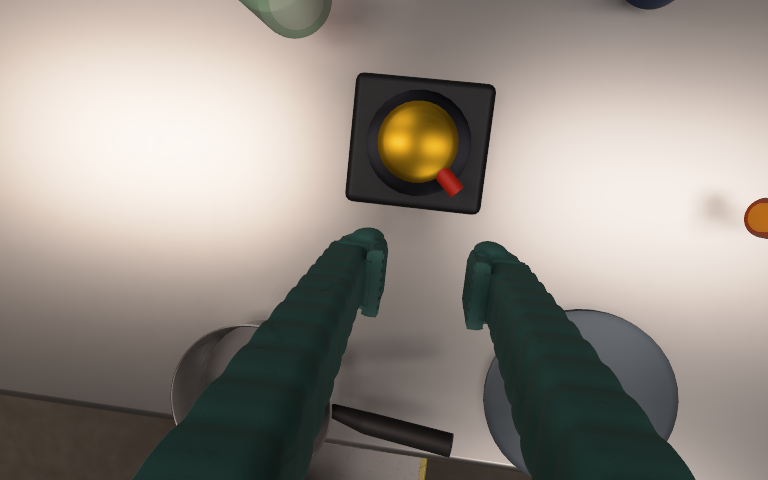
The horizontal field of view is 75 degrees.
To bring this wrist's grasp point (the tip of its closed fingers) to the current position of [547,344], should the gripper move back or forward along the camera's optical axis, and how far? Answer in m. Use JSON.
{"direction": "back", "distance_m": 0.144}

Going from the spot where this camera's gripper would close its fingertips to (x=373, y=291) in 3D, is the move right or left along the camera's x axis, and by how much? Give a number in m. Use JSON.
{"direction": "left", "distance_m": 0.030}

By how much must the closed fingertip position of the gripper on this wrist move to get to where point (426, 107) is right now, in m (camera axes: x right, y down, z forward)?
(0.014, -0.143, 0.159)

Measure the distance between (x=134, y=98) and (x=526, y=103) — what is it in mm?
412

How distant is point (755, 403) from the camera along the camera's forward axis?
0.522 m

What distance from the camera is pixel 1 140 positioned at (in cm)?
55.7

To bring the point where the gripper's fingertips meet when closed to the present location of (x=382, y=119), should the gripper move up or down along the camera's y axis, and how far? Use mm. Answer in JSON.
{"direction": "up", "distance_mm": 140}

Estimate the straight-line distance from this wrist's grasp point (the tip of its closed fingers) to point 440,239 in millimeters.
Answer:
231

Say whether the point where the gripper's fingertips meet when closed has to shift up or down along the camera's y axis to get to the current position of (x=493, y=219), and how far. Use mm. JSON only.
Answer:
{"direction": "up", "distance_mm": 43}

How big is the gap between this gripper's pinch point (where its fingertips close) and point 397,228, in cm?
23.2

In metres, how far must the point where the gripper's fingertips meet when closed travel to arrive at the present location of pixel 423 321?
0.250

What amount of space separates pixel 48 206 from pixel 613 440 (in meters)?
0.630

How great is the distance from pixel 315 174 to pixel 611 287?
1.083 ft

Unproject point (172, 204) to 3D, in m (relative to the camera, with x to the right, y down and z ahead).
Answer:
(-0.232, -0.039, 0.550)

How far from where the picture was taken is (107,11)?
0.527 metres

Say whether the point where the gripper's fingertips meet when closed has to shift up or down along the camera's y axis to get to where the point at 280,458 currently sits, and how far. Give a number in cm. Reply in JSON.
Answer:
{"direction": "down", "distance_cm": 1.9}

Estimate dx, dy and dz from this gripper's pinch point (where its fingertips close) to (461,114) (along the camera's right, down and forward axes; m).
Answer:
(0.051, -0.144, 0.186)

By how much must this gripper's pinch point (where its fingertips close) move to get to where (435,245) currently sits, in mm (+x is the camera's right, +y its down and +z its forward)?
(30, -16, 228)

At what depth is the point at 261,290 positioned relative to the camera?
55.4 centimetres

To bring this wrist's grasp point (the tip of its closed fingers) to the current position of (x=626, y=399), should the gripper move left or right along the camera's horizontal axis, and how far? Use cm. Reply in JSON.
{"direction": "right", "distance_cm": 3.5}
